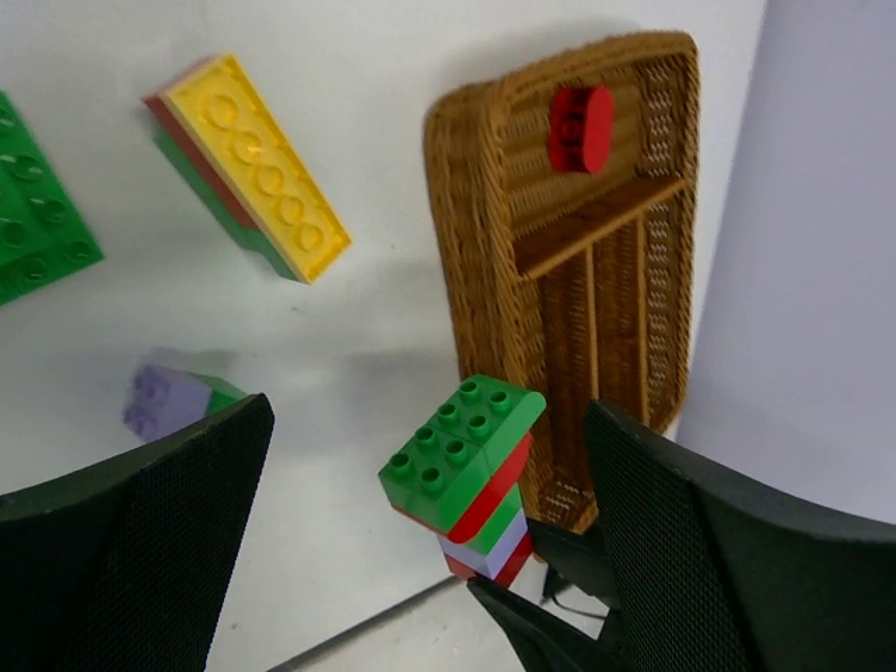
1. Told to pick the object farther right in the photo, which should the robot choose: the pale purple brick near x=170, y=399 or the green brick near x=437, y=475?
the green brick
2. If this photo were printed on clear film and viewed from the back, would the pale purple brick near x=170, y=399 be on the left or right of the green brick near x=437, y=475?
right
